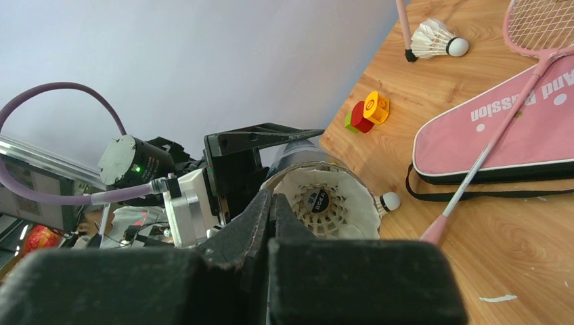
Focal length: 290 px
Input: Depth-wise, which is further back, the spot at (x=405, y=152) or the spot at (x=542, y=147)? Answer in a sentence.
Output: The spot at (x=405, y=152), it's more distant.
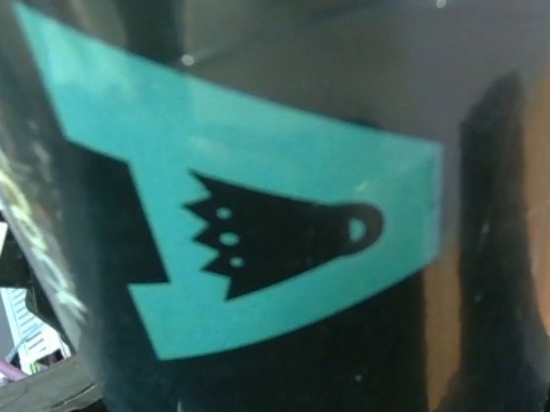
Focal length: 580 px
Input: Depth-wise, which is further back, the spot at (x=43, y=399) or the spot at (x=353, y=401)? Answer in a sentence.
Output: The spot at (x=43, y=399), it's more distant.
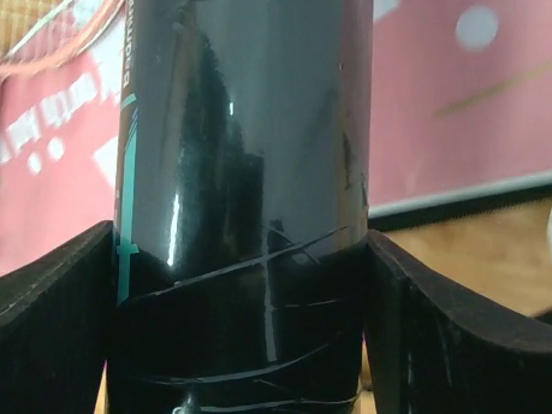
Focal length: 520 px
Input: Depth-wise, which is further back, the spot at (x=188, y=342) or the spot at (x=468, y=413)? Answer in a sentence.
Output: The spot at (x=188, y=342), it's more distant.
